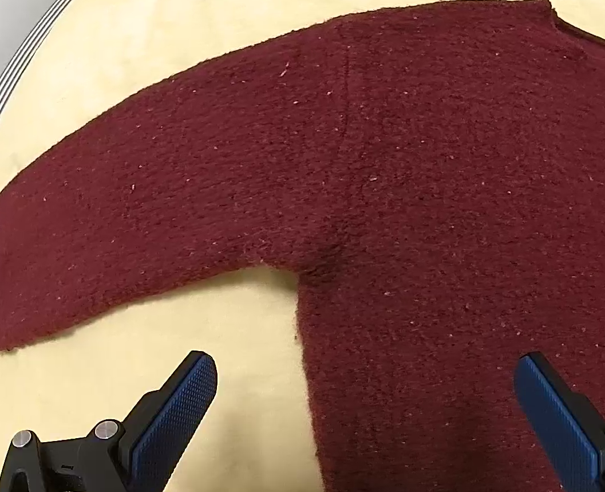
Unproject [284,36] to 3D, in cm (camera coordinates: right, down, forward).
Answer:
(-1.9, -15.0, 22.5)

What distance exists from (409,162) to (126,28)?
1.216ft

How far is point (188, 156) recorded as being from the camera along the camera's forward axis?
20.5cm

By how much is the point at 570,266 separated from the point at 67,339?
0.318 m

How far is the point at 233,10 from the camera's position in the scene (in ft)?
0.915

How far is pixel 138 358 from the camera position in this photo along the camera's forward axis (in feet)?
0.618

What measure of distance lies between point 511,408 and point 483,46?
22.7 cm

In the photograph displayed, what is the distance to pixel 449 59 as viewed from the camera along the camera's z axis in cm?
19.3

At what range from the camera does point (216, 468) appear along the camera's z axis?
0.530 ft

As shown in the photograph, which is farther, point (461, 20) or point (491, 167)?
point (461, 20)

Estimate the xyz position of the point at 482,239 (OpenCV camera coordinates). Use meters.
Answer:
(0.089, -0.004, 0.161)

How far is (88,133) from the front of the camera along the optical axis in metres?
0.237

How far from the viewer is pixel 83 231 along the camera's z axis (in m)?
0.212

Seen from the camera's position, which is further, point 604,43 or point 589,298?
point 604,43

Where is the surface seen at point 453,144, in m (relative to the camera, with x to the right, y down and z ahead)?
(0.081, -0.057, 0.177)

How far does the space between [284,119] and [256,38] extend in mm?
117

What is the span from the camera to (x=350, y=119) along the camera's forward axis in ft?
0.627

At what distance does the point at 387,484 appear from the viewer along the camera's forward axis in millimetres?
138

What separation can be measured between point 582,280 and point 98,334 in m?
0.289

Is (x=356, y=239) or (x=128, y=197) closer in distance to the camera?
(x=356, y=239)

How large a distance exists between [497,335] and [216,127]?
19.7 centimetres
